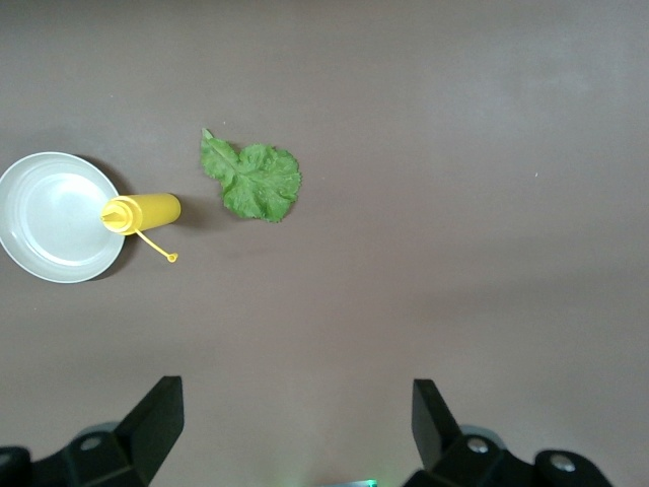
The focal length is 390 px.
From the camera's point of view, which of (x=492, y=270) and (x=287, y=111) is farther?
(x=492, y=270)

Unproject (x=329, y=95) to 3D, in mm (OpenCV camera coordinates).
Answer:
(3, -221, 579)

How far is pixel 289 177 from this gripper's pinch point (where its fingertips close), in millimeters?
463

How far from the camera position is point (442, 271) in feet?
2.06

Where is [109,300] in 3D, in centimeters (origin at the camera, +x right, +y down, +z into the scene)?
(-35.4, 9.0, 63.2)

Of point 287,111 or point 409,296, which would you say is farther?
point 409,296

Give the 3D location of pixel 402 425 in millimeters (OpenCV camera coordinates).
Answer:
(129, 311, 673)

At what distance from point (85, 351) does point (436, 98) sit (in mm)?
692

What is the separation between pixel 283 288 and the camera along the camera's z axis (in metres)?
0.63

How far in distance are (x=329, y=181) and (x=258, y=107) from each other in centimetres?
15.2

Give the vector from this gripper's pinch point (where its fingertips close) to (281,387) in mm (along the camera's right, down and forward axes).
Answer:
(-66, 179, 496)

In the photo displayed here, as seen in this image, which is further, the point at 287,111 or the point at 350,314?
the point at 350,314

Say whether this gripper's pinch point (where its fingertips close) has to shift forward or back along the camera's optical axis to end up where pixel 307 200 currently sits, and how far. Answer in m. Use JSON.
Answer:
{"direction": "forward", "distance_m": 0.442}

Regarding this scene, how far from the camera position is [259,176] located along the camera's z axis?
591 mm

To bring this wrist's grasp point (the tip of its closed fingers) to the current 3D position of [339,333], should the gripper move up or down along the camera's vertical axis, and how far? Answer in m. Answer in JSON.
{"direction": "down", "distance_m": 0.085}

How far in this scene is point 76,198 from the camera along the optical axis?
1.949 ft

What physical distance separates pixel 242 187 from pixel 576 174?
51.3 cm

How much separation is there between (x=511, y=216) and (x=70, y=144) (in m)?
0.69

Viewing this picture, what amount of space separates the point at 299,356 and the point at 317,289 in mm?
119

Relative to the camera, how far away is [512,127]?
0.59 metres

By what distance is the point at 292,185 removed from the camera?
23.51 inches

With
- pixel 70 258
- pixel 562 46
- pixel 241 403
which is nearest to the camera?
pixel 562 46

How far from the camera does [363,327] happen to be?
2.106 ft

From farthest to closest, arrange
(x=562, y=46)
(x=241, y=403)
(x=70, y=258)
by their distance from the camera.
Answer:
(x=241, y=403)
(x=70, y=258)
(x=562, y=46)

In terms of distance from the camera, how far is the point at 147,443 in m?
0.12

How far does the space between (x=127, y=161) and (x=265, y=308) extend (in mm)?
310

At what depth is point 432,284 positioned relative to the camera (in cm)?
63.0
